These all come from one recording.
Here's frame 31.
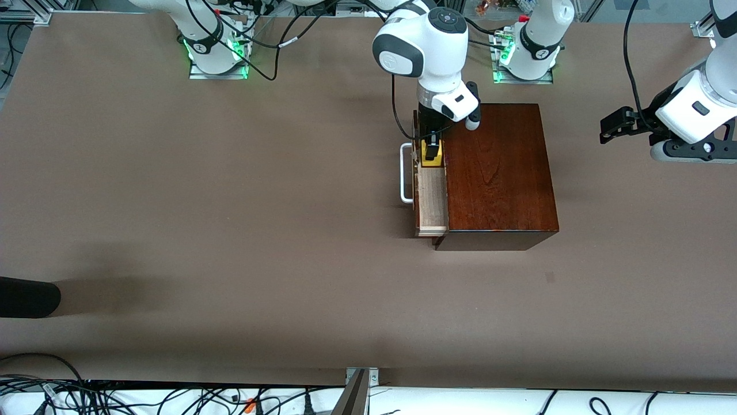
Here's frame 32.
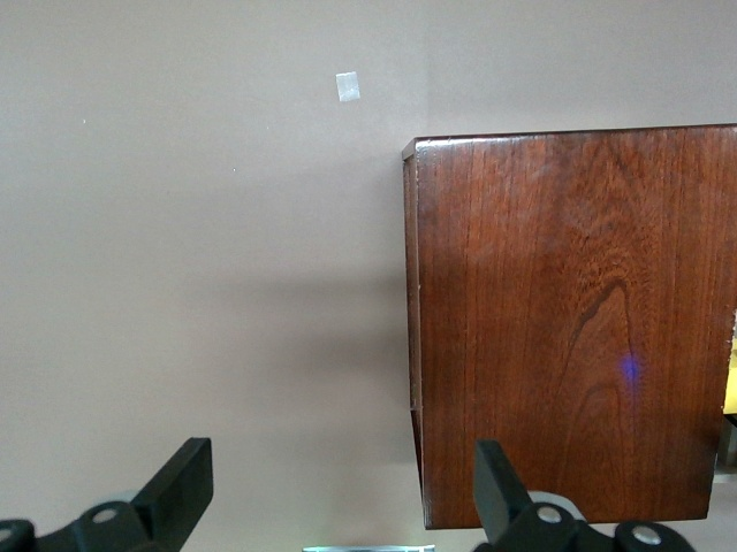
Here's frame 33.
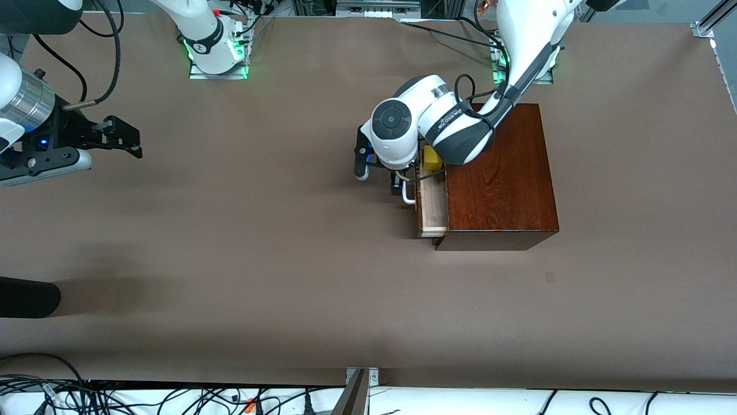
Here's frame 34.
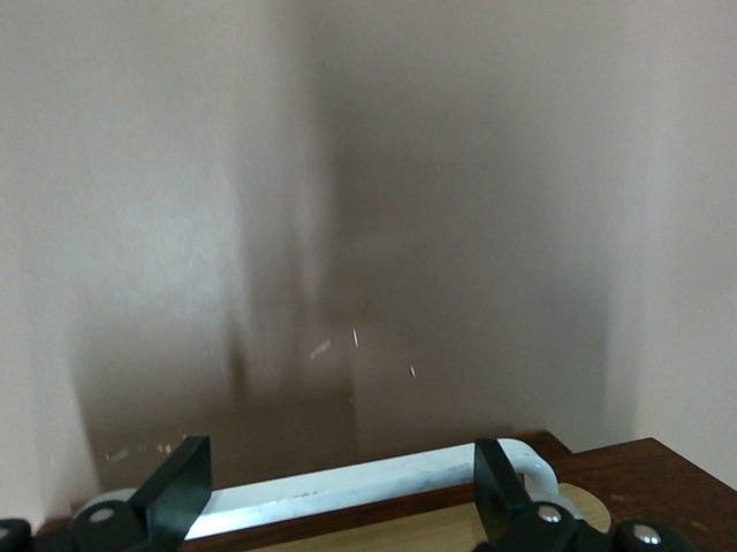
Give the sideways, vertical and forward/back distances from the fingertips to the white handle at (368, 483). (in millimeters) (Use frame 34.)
right 9 millimetres; down 6 millimetres; back 13 millimetres
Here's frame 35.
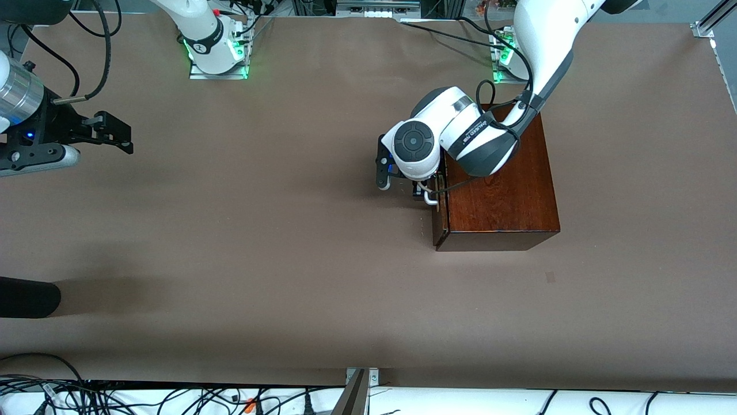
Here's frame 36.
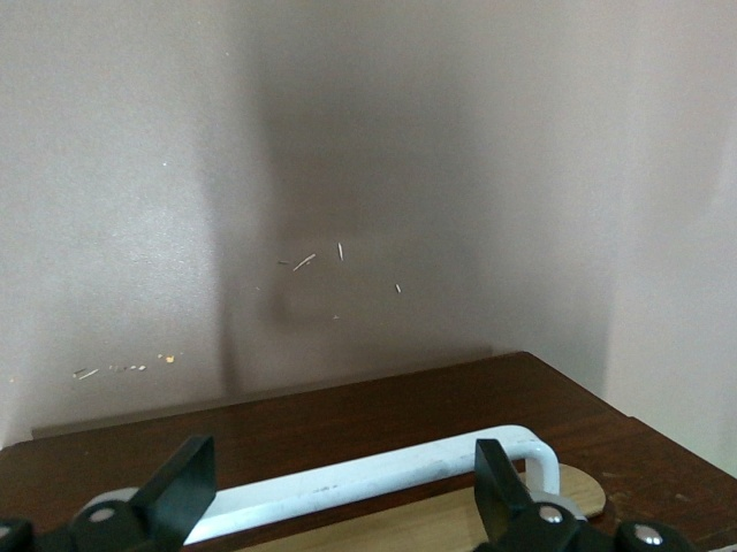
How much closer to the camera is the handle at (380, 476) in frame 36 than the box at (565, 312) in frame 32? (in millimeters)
203 millimetres
